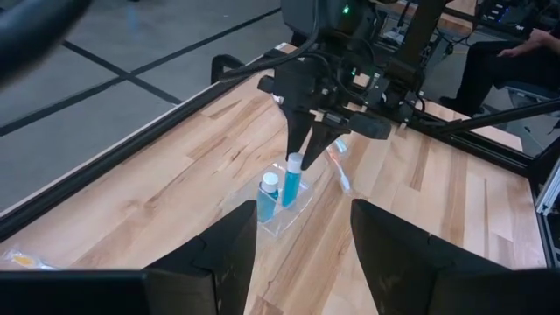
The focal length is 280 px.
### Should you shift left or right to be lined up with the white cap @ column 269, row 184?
Left, that's it.

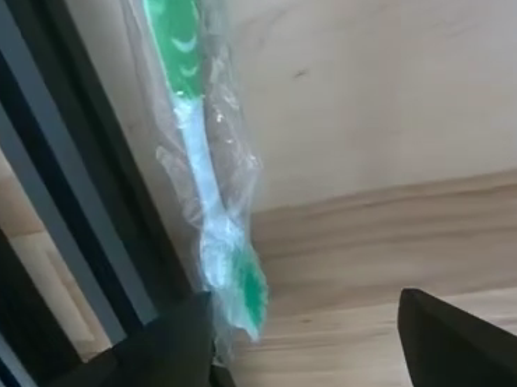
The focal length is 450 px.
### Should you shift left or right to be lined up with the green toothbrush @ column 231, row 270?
Left, that's it.

